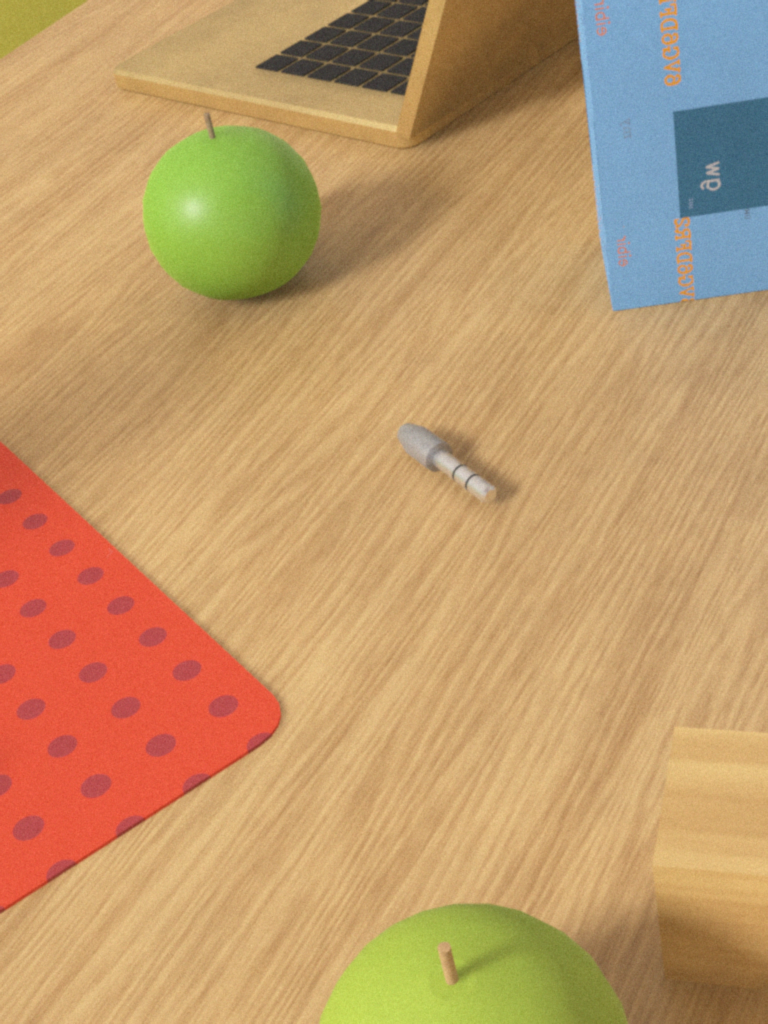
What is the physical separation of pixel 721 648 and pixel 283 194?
270 millimetres

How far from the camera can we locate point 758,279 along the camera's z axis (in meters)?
0.579

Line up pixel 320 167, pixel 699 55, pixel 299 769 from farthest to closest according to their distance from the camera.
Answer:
pixel 320 167
pixel 699 55
pixel 299 769

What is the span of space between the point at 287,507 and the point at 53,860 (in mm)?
155

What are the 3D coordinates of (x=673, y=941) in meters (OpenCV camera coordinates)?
(0.065, 0.097, 0.350)

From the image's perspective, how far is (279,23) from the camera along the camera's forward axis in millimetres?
863

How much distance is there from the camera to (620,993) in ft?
1.177

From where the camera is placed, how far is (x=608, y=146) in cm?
54.8

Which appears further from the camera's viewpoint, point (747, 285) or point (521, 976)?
point (747, 285)

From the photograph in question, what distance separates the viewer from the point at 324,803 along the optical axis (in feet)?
1.380

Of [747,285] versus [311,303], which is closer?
[747,285]

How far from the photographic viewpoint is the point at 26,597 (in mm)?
513

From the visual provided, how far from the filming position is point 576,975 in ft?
0.999

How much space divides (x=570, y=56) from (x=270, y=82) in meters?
0.153

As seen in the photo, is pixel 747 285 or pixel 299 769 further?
pixel 747 285

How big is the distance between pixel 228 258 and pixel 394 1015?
0.374 m

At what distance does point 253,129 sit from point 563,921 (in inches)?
14.43

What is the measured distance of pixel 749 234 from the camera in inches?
22.36

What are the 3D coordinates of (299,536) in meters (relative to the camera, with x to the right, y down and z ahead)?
(-0.028, 0.008, 0.515)

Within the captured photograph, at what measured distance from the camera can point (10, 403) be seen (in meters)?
0.615

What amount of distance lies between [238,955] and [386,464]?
0.201m

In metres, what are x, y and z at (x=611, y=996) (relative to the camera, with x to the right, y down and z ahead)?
(0.045, 0.096, 0.310)

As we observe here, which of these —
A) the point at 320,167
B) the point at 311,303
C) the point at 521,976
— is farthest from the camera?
the point at 320,167
